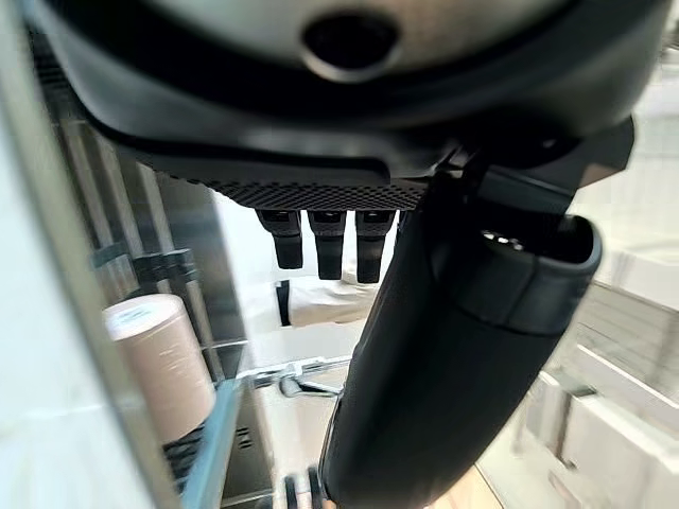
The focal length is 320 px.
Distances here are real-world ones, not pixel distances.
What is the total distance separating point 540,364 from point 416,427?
0.030 meters

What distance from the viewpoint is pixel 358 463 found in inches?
3.32

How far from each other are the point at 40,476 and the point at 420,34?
0.188 meters

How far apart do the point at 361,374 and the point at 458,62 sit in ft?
0.223

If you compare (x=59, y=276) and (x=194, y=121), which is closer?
(x=194, y=121)

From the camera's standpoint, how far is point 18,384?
116 millimetres

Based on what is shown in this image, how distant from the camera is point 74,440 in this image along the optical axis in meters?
0.139

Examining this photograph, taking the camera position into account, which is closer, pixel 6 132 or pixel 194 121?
pixel 194 121

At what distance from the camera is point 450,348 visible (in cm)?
6.3

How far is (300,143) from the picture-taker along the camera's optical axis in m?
0.056

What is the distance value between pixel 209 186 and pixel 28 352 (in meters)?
0.117

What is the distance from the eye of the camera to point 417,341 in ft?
0.214

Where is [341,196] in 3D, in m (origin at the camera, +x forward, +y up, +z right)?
(0.083, 0.018, -0.003)

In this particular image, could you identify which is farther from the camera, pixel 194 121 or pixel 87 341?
pixel 87 341

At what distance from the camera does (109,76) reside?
50mm

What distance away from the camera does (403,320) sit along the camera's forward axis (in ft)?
0.218

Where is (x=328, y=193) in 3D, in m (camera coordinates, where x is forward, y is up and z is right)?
(0.081, 0.018, -0.006)

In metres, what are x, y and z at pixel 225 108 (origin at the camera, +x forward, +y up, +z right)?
(0.051, 0.025, -0.020)

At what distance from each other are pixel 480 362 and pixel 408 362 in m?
0.014

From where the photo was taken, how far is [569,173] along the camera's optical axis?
0.055 metres

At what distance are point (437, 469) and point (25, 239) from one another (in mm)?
170
